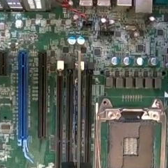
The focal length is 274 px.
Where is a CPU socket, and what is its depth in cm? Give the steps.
Pixel: (130, 143)
Opposite edges: (95, 140), (165, 142)
Size in pixels = sqrt((165 - 95)^2 + (142 - 140)^2) = 70 px
True size: about 7.7 cm
Depth = focal length * true size / size in pixels = 274 * 7.7 / 70 = 30.1 cm
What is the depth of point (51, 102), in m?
0.292
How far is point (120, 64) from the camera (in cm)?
29.0
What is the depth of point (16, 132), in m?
0.294
